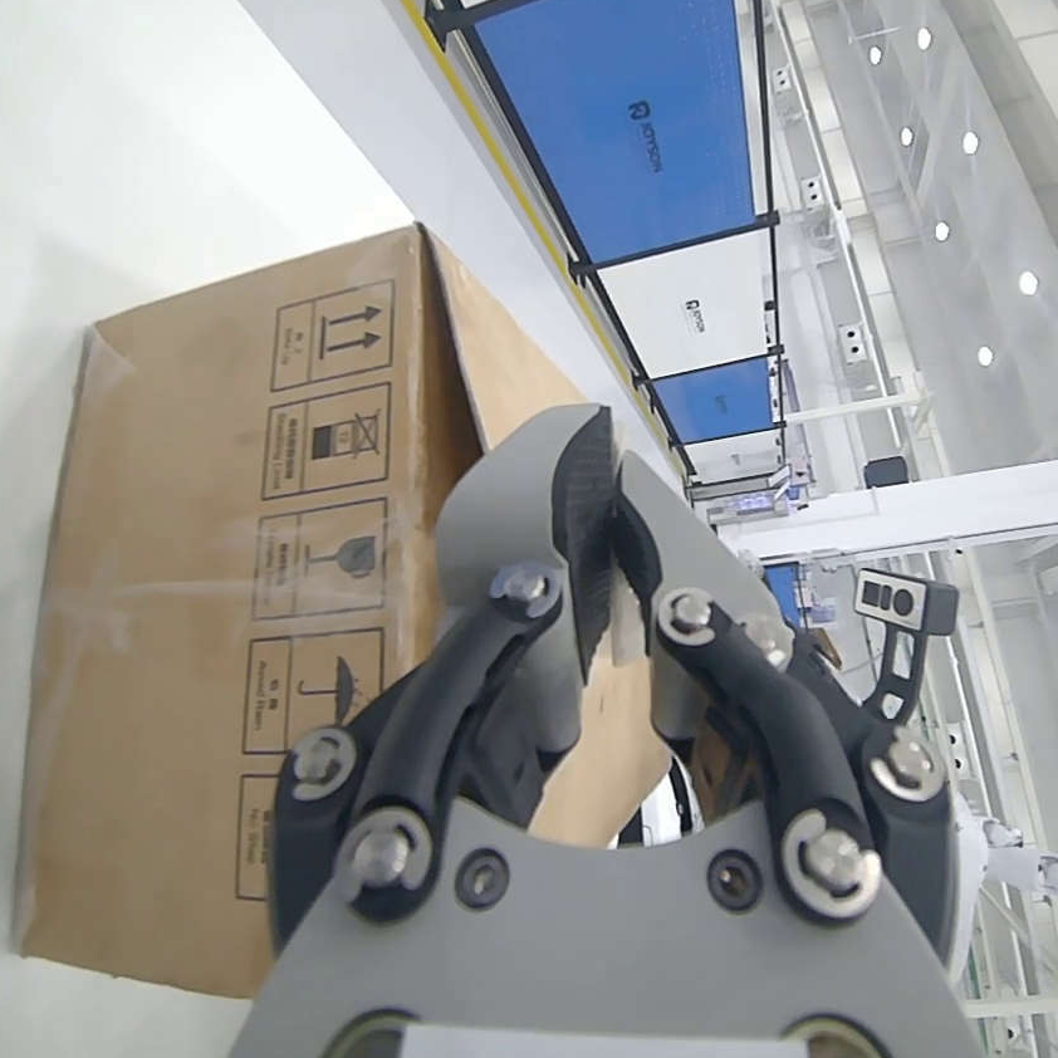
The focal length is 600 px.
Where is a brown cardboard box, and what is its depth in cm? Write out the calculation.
Position in the image: (274, 436)
Edges: (20, 941), (411, 229)
Size in pixels = sqrt((411 - 20)**2 + (941 - 229)**2) = 812 px
True size ~ 27.2 cm
Depth = focal length * true size / size in pixels = 600 * 27.2 / 812 = 20.1 cm
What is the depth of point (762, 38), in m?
2.20
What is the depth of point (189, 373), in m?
0.22
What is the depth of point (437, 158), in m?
2.02
